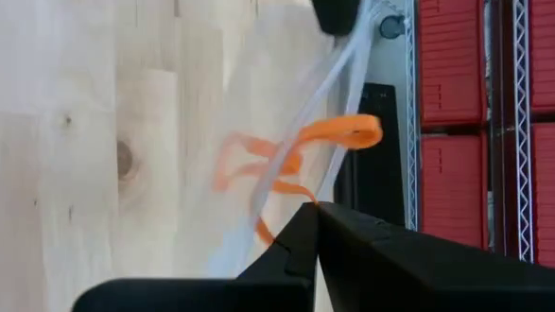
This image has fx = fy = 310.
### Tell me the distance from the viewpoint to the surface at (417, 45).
Around 113.1 centimetres.

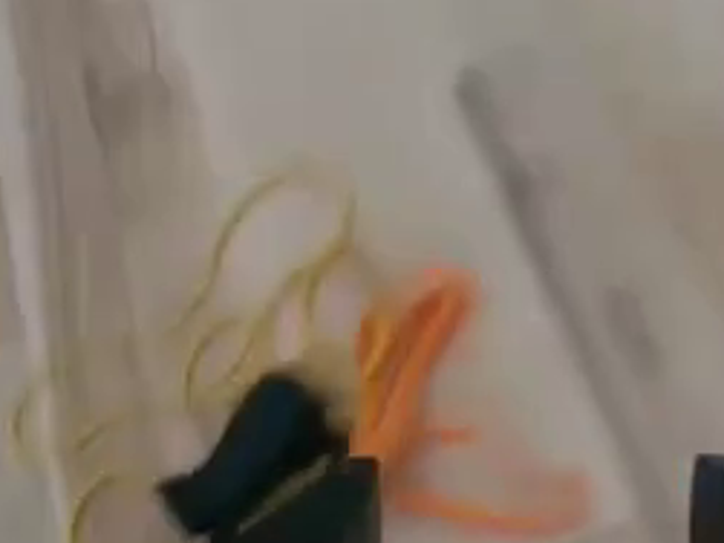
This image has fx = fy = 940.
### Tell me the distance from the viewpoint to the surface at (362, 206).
Around 32.6 centimetres.

